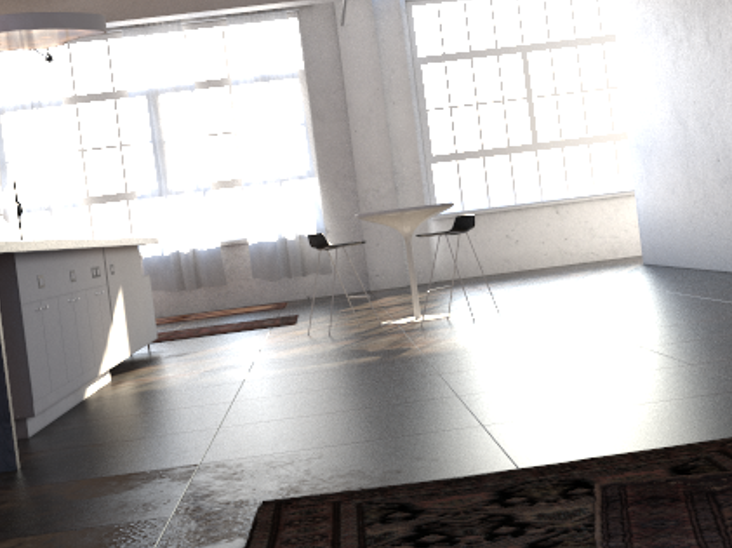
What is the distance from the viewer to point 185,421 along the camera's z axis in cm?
751

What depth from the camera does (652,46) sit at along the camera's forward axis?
52.8 ft

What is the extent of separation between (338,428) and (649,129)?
11006mm

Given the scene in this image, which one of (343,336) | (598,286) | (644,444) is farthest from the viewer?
(598,286)

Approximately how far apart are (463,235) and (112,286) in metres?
10.1

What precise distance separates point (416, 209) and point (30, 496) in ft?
23.7

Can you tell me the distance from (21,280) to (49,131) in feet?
41.9

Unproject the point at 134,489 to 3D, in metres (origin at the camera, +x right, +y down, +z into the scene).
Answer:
(-0.82, 0.77, 5.53)

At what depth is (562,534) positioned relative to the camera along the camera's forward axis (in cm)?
375

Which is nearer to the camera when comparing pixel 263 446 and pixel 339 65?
pixel 263 446

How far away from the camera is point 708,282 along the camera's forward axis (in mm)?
12974

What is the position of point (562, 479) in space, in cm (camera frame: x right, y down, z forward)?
(58, 60, 452)

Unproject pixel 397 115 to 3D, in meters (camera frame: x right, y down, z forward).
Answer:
(0.41, -2.08, 20.23)

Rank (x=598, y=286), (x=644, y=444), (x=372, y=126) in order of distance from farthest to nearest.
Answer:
1. (x=372, y=126)
2. (x=598, y=286)
3. (x=644, y=444)

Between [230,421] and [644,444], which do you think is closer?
[644,444]

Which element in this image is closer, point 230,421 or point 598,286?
point 230,421

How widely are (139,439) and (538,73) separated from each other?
14341 mm

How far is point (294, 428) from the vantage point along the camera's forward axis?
21.9 ft

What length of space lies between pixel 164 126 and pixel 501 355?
12116 mm

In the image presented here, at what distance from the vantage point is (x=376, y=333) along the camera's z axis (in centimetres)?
1201

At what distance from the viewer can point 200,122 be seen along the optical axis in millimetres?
20165

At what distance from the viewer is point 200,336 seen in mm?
14532

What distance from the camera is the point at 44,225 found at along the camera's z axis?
20.1 metres
